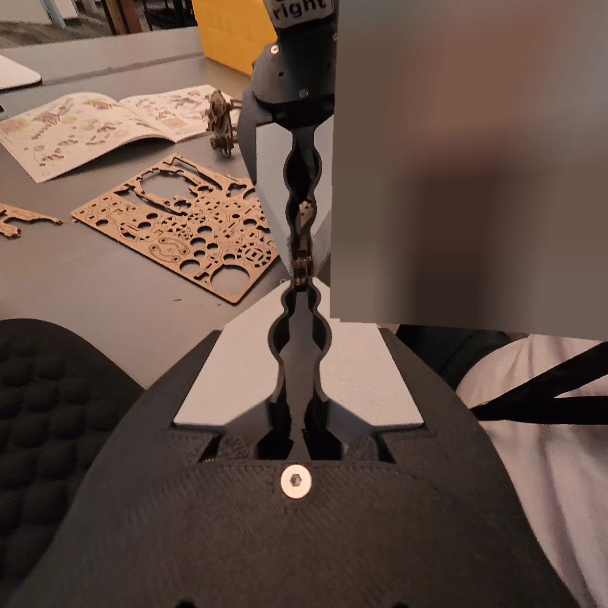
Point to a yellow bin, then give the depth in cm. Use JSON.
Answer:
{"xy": [230, 33], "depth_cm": 45.2}

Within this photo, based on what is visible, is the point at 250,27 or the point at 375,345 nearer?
the point at 375,345

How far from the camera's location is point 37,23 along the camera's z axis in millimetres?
2679

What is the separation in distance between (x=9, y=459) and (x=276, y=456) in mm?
123

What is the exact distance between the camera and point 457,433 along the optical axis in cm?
6.2

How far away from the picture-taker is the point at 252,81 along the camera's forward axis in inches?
6.61

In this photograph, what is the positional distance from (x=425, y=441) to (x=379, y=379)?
19 millimetres

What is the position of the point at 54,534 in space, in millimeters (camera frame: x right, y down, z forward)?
(-102, 94, 105)

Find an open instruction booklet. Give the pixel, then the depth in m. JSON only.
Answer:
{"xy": [82, 131], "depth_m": 0.287}

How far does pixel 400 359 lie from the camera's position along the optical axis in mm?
83

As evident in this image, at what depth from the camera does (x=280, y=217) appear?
153mm

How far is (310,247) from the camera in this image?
149mm

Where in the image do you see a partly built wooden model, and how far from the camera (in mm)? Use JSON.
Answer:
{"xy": [220, 125], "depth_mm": 297}

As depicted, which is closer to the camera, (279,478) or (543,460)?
(279,478)

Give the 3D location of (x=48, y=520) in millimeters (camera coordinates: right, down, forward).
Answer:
(-106, 90, 106)

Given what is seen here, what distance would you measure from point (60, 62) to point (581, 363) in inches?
29.93

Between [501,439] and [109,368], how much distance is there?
282mm

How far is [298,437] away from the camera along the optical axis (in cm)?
15.1

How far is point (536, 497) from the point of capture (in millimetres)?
166

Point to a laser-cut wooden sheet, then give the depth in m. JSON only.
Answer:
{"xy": [184, 230], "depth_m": 0.232}

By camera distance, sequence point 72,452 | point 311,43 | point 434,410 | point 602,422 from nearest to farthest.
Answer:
point 434,410 < point 72,452 < point 602,422 < point 311,43
